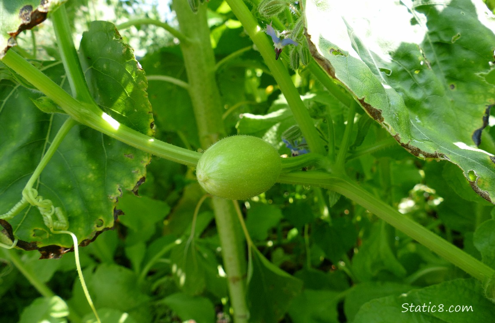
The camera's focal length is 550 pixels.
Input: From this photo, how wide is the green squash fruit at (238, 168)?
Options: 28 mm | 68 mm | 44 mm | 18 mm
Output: 44 mm
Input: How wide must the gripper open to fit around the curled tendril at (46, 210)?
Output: 13 mm
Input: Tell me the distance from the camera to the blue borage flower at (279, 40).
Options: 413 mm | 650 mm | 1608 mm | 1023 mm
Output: 413 mm
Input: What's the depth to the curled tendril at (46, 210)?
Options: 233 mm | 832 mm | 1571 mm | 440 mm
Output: 440 mm
